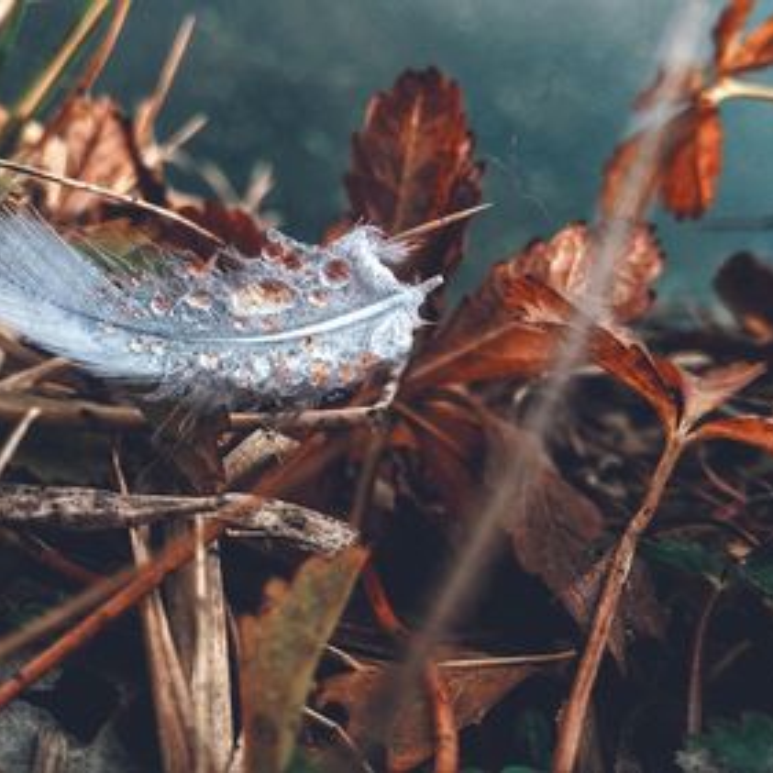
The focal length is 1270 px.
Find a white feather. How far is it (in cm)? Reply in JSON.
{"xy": [199, 309], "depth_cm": 14.9}
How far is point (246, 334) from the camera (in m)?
0.148
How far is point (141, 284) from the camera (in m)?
0.149
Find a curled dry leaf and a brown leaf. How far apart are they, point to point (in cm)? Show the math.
Curled dry leaf: at (532, 515), depth ≈ 14.9 cm
Brown leaf: at (532, 345), depth ≈ 16.8 cm
Offset in the image plane ≈ 2.1 cm
Depth offset = 16.8 - 14.9 = 1.9 cm
Total distance = √(offset in the image plane² + depth offset²) = √(2.1² + 1.9²) = 2.8 cm
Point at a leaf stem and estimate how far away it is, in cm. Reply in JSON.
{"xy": [609, 609], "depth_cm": 13.6}
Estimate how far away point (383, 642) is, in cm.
14.1
